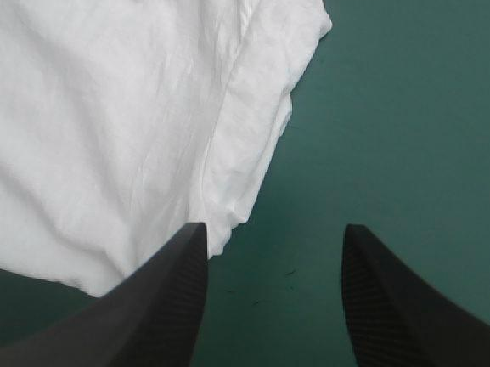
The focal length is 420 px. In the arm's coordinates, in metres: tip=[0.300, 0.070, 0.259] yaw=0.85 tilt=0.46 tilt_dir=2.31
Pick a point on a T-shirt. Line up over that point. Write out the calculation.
T-shirt: at (149, 71)
Where the gripper would land: (257, 212)
Error right in the image ≈ -0.079 m
Error up in the image ≈ 0.099 m
Image right, in the arm's axes = (cos(yaw), sin(yaw)) = (cos(0.85), sin(0.85)) = (0.660, 0.751)
Image up, in the arm's axes = (-sin(yaw), cos(yaw)) = (-0.751, 0.660)
Move = error right · image right + error up · image up = -0.079 · (0.660, 0.751) + 0.099 · (-0.751, 0.660) = (-0.126, 0.006) m
New position = tip + move = (0.300, 0.070) + (-0.126, 0.006) = (0.174, 0.076) m
Length of the move = √((-0.126)² + 0.006²) = 0.126 m
Already lined up (within 0.02 m)? 0.126 ≥ 0.02, so no
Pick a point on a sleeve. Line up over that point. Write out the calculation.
Sleeve: at (287, 22)
Where the gripper would land: (257, 212)
Error right in the image ≈ 0.017 m
Error up in the image ≈ 0.131 m
Image right, in the arm's axes = (cos(yaw), sin(yaw)) = (cos(0.85), sin(0.85)) = (0.660, 0.751)
Image up, in the arm's axes = (-sin(yaw), cos(yaw)) = (-0.751, 0.660)
Move = error right · image right + error up · image up = 0.017 · (0.660, 0.751) + 0.131 · (-0.751, 0.660) = (-0.087, 0.099) m
New position = tip + move = (0.300, 0.070) + (-0.087, 0.099) = (0.213, 0.169) m
Length of the move = √((-0.087)² + 0.099²) = 0.132 m
Already lined up (within 0.02 m)? 0.132 ≥ 0.02, so no
